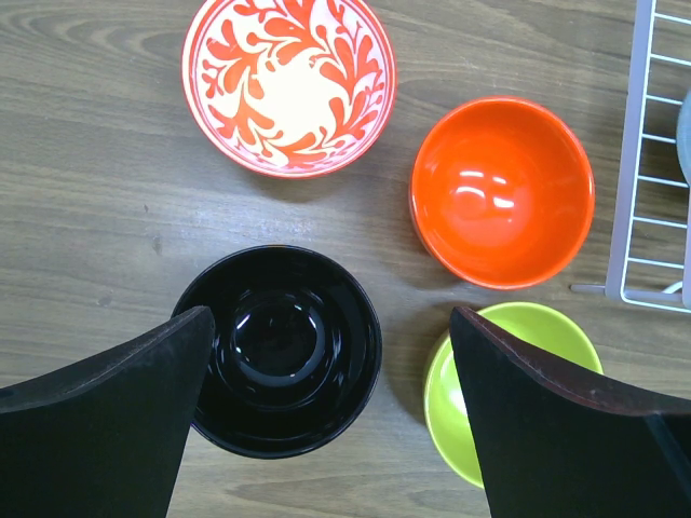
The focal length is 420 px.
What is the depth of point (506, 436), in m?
0.098
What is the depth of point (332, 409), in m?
0.238
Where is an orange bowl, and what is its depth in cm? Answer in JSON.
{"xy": [502, 183], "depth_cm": 27.2}
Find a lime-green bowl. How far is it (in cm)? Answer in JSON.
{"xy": [545, 328], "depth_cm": 26.5}
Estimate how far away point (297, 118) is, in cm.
26.9
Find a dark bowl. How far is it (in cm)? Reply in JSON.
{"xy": [296, 362], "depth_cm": 26.3}
